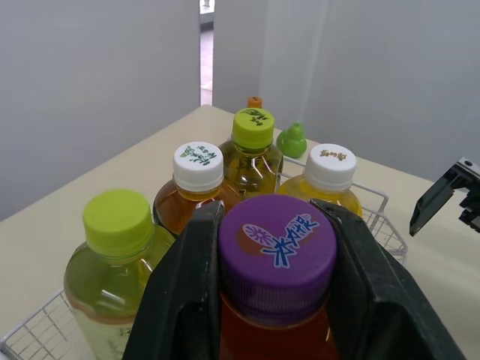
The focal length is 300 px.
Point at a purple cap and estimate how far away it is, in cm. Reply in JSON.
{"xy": [277, 241], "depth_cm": 7.3}
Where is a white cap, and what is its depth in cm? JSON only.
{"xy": [197, 160], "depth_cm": 17.6}
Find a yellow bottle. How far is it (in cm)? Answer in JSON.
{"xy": [325, 179], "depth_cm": 18.4}
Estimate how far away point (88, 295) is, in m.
0.145
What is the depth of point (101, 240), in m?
0.132
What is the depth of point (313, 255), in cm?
6.9
